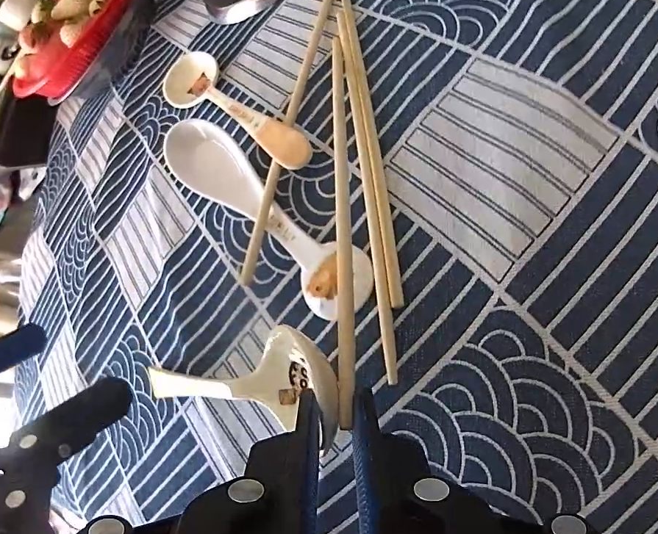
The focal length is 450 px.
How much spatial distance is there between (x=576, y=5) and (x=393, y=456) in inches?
7.38

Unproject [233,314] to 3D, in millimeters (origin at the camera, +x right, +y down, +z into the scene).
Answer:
(-45, 22, 210)

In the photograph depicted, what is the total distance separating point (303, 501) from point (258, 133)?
17.3 centimetres

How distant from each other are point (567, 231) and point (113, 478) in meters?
0.28

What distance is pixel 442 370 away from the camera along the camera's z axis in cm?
14.9

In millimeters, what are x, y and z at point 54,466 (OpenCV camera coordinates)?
(-94, 67, 122)

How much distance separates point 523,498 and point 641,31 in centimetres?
18.0

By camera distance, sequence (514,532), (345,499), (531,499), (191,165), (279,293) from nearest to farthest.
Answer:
(514,532), (531,499), (345,499), (279,293), (191,165)

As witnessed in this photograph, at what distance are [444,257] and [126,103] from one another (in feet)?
0.99

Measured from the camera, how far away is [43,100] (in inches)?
17.45

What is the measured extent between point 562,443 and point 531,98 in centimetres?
12.3

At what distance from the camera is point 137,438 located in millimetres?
233

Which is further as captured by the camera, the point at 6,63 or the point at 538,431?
the point at 6,63

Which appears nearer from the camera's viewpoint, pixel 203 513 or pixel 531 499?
pixel 203 513

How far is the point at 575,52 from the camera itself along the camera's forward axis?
145 millimetres

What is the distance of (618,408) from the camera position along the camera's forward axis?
11.2cm

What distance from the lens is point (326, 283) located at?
0.584 feet

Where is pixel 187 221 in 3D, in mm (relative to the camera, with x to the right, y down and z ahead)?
(-81, -26, 249)

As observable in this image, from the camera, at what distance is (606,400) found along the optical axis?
11.5 centimetres

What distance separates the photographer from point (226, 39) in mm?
284

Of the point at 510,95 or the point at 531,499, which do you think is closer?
the point at 531,499

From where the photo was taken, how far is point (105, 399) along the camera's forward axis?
15.1 cm

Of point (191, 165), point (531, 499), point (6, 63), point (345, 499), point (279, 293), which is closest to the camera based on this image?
point (531, 499)
